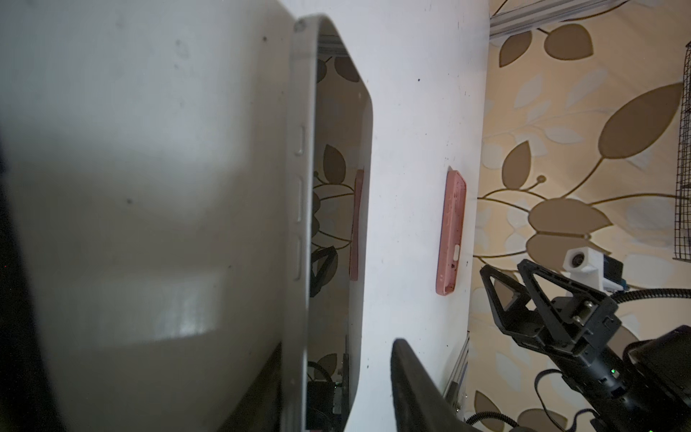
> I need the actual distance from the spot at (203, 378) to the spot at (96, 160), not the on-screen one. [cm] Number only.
6.1
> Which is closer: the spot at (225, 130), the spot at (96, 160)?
spot at (96, 160)
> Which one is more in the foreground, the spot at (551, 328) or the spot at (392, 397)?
spot at (392, 397)
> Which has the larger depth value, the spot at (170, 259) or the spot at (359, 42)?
spot at (359, 42)
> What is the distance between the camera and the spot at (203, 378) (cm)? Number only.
7.1
